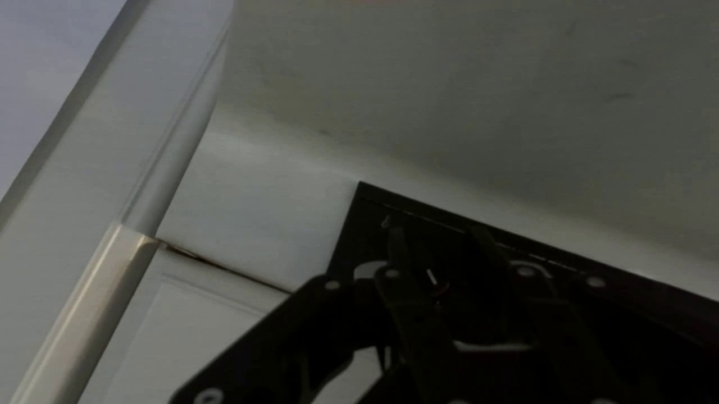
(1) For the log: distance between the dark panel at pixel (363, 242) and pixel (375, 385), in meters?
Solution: I'd say 0.093 m.
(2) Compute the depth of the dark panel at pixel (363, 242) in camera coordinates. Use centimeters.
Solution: It's about 17.8 cm away.
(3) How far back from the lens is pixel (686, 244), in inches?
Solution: It's roughly 6.4 in from the lens.
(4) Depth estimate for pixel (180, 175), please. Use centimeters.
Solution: 20.3 cm, roughly.
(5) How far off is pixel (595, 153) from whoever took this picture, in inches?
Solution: Its depth is about 5.7 in.
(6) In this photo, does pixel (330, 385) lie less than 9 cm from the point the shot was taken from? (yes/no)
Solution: No.
